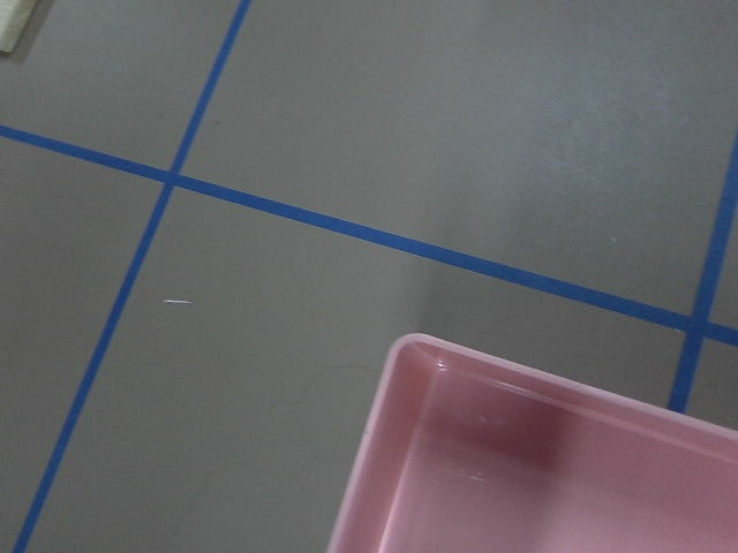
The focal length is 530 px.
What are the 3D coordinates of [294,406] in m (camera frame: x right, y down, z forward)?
(-0.054, 0.095, 0.383)

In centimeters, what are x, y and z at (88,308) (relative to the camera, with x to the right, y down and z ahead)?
(-23.3, 2.8, 43.9)

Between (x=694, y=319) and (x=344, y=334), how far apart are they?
0.230 metres

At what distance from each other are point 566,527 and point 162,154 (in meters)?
0.414

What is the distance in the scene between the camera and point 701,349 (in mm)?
333

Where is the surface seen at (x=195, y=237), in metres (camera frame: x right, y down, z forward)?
(-0.141, -0.030, 0.430)

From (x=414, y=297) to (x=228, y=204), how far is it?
0.559ft

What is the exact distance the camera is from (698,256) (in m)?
0.344

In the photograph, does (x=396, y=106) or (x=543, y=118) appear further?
(x=396, y=106)

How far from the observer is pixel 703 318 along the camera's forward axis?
33.6 cm

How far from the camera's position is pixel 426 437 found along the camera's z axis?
1.169 ft

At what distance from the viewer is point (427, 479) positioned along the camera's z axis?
35.0 centimetres

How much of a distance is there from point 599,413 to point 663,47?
0.260m

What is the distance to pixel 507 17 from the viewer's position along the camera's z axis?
409mm

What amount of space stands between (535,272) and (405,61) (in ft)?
0.642

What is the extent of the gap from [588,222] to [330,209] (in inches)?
7.31

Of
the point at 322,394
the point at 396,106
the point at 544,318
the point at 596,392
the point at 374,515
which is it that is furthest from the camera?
the point at 396,106

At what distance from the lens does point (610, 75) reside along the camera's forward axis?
381 mm

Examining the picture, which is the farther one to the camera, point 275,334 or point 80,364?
point 80,364

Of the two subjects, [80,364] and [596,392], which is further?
[80,364]

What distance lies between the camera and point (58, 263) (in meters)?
0.455

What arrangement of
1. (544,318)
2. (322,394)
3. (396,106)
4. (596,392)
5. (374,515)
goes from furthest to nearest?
1. (396,106)
2. (322,394)
3. (544,318)
4. (374,515)
5. (596,392)

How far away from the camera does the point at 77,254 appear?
17.82 inches
